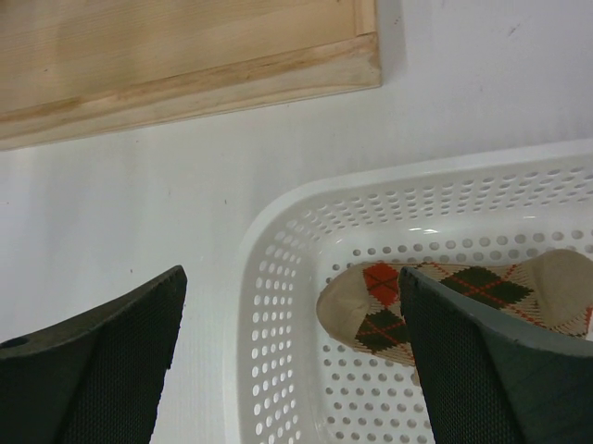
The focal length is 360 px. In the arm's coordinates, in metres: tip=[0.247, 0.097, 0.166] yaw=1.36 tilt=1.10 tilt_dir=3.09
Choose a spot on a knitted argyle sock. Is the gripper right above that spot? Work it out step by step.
Knitted argyle sock: at (547, 290)
Where the gripper would land: (345, 284)
Error right in the picture: about 0.127 m
Error up in the picture: about -0.008 m
Picture right, in the arm's axes = (cos(yaw), sin(yaw)) = (cos(1.36), sin(1.36)) = (0.209, 0.978)
Picture up, in the arm's axes = (-sin(yaw), cos(yaw)) = (-0.978, 0.209)
Move = error right * picture right + error up * picture up = 0.127 * (0.209, 0.978) + (-0.008) * (-0.978, 0.209) = (0.034, 0.123) m
Goal = tip + move = (0.247, 0.097) + (0.034, 0.123) = (0.281, 0.220) m
Distance to move = sqrt(0.034^2 + 0.123^2) = 0.128 m
Lined up (within 0.02 m)? 0.128 >= 0.02, so no
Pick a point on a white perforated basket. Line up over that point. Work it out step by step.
White perforated basket: at (503, 207)
Where the gripper would land: (345, 284)
Error right in the picture: about 0.116 m
Error up in the picture: about 0.051 m
Picture right, in the arm's axes = (cos(yaw), sin(yaw)) = (cos(1.36), sin(1.36)) = (0.209, 0.978)
Picture up, in the arm's axes = (-sin(yaw), cos(yaw)) = (-0.978, 0.209)
Move = error right * picture right + error up * picture up = 0.116 * (0.209, 0.978) + 0.051 * (-0.978, 0.209) = (-0.026, 0.124) m
Goal = tip + move = (0.247, 0.097) + (-0.026, 0.124) = (0.221, 0.221) m
Distance to move = sqrt((-0.026)^2 + 0.124^2) = 0.127 m
Already lined up (within 0.02 m)? 0.127 >= 0.02, so no
